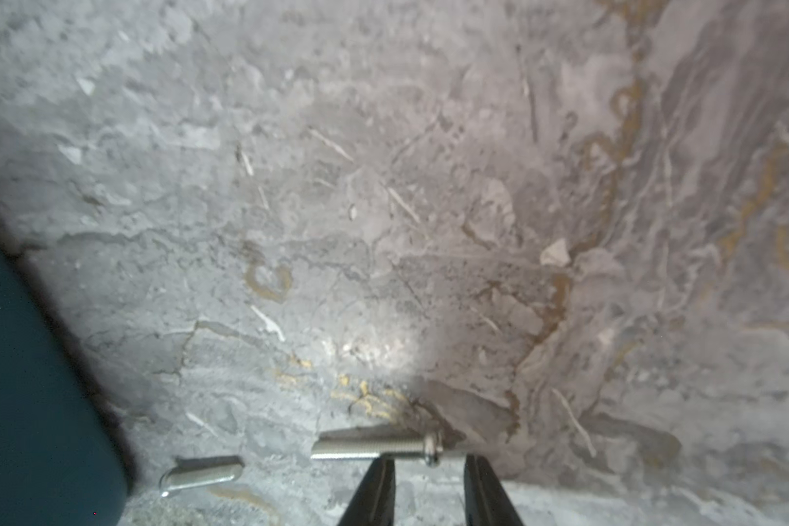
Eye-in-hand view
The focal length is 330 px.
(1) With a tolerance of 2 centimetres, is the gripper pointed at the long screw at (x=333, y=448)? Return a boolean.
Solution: False
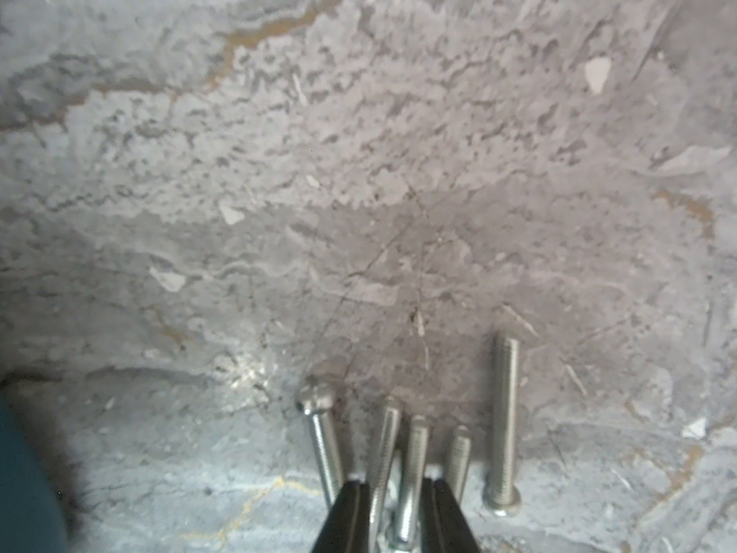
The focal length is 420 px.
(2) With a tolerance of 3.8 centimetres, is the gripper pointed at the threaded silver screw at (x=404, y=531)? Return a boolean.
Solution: True
